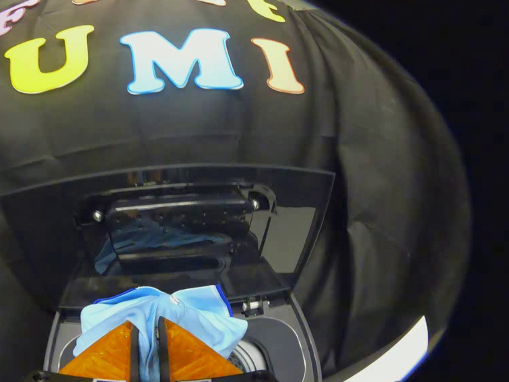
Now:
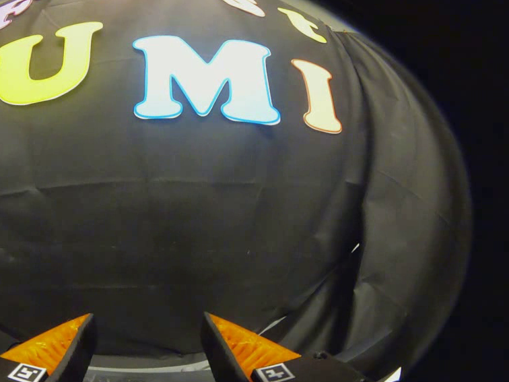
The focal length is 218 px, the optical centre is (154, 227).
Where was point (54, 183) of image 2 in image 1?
[69, 150]
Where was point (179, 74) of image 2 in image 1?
[159, 59]
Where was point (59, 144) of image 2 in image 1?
[70, 119]
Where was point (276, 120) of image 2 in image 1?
[240, 85]
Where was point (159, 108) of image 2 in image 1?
[147, 85]
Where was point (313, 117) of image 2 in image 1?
[275, 82]
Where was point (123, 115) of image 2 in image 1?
[119, 93]
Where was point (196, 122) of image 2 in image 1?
[177, 92]
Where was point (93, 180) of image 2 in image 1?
[100, 144]
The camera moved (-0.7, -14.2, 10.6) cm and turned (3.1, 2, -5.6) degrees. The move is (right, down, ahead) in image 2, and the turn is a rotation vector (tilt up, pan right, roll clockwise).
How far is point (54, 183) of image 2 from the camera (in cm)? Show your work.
In image 1: (69, 150)
Lens distortion: too large to triangulate
Depth ≈ 51.2 cm
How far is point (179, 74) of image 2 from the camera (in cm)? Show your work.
In image 1: (159, 59)
Lens distortion: too large to triangulate
Depth ≈ 38.0 cm
